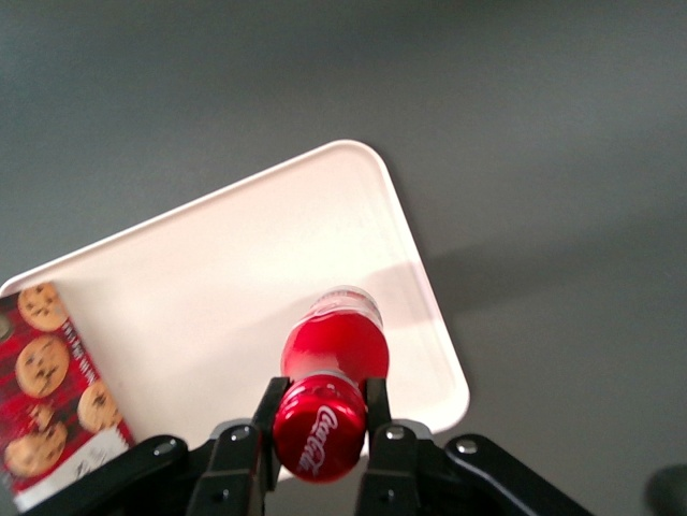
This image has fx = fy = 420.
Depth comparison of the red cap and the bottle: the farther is the bottle.
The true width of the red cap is 2.5 cm.
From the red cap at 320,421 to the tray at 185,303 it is 28.0 cm.
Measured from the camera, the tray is 36.1 cm away.
